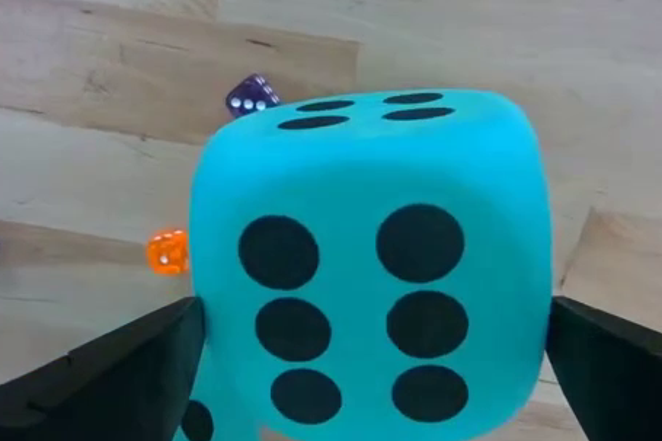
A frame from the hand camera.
> distance left right from fingers to the orange-red die? Use millimetres. A rough figure will do.
72 left
> How far should the end effector advance along its axis to be level with the orange-red die? Use millimetres. A rough figure will do. Number only.
68
